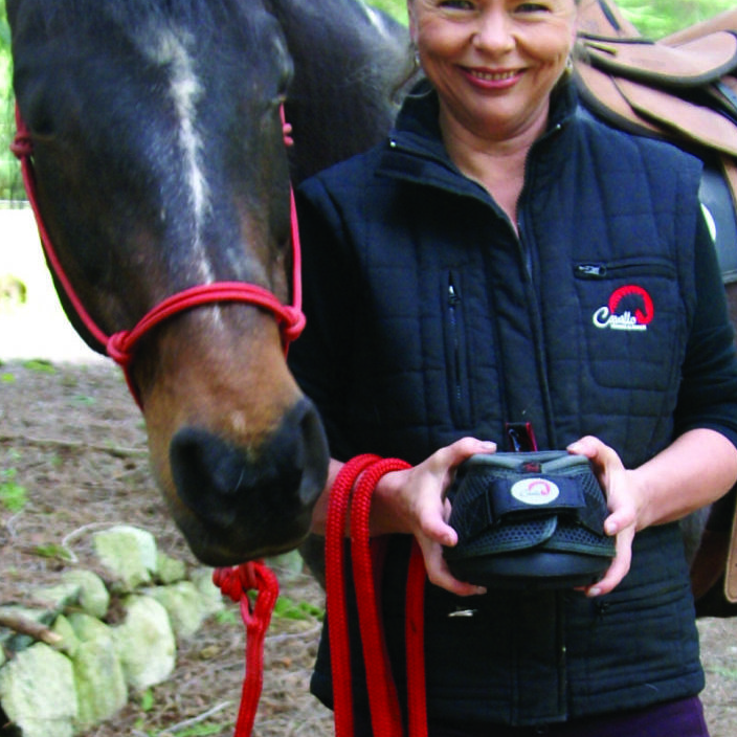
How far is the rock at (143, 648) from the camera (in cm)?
425.4
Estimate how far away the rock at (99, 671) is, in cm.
393.8
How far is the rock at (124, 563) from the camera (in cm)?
445.3
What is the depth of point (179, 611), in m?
4.68
